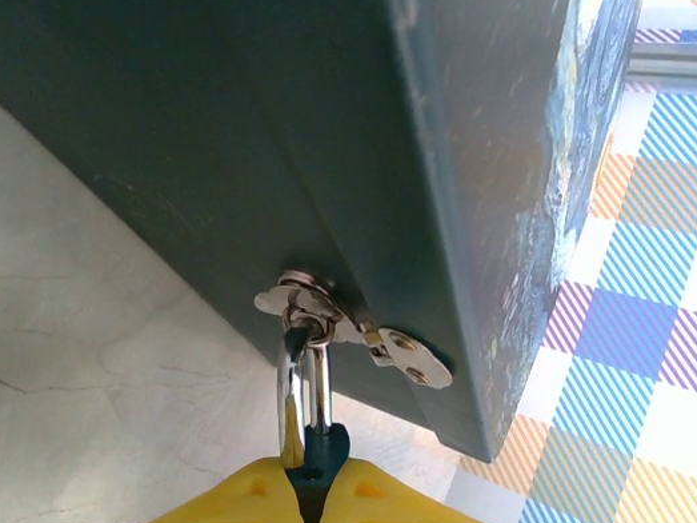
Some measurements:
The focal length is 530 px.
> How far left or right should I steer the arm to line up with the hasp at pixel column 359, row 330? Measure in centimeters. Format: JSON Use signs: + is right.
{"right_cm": 0.8}
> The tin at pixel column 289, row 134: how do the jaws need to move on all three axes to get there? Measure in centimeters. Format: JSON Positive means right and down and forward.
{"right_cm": -0.3, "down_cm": -6.4, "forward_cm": -1.3}
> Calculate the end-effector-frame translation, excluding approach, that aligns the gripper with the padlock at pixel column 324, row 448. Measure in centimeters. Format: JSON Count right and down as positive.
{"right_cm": 0.2, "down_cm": -1.0}
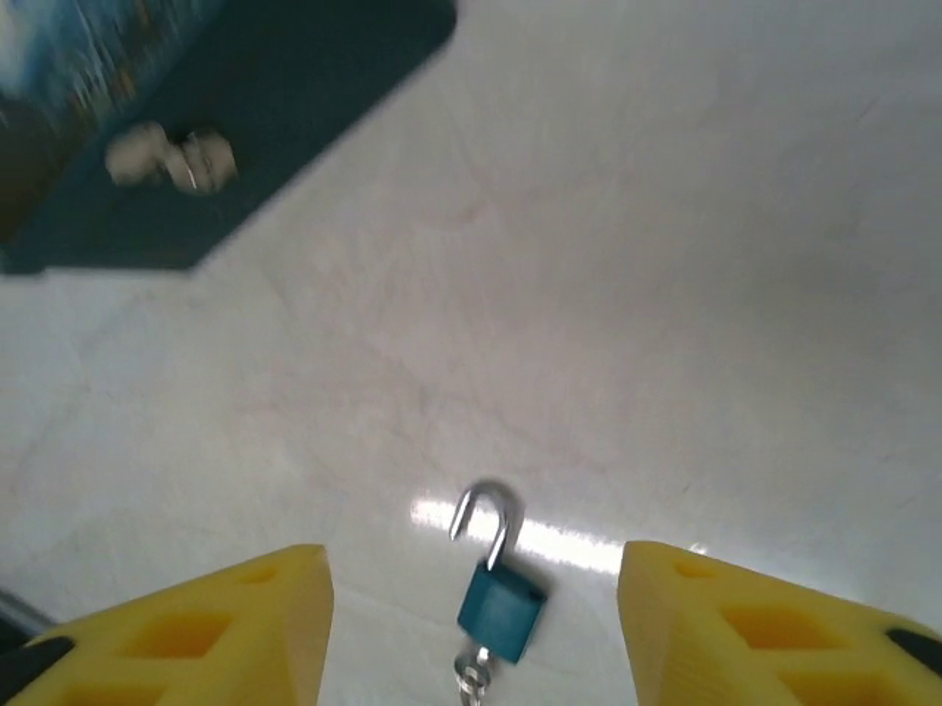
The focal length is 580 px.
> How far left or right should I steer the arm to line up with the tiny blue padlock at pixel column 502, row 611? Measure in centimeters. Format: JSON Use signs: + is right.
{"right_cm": 1.0}
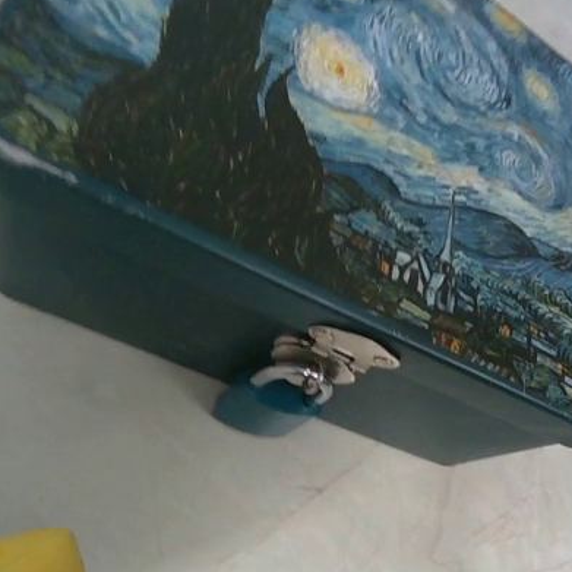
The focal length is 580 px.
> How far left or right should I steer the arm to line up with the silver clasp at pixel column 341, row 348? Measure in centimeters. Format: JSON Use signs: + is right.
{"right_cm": -0.6}
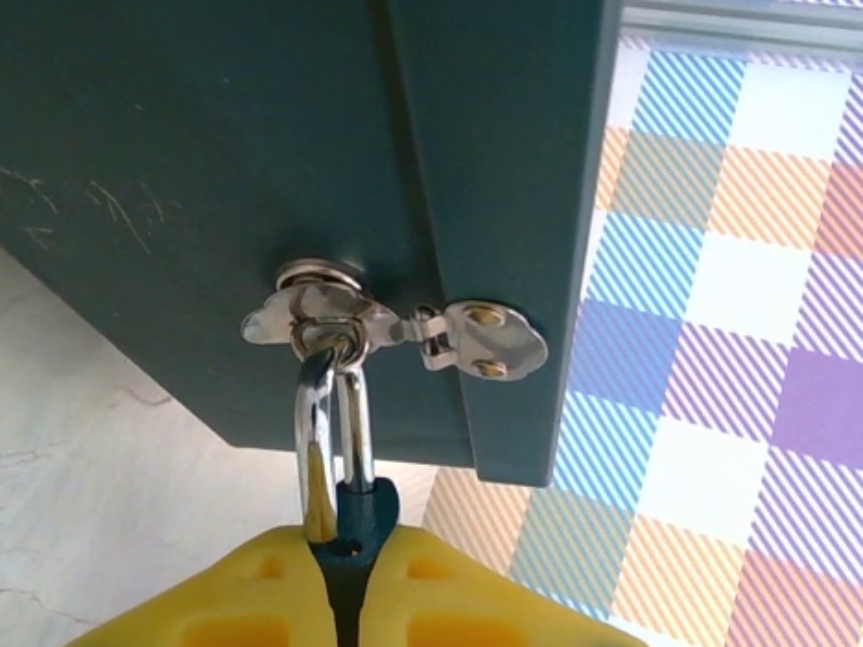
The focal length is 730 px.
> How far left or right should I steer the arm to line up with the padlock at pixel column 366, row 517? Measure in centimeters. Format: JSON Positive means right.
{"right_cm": 0.2}
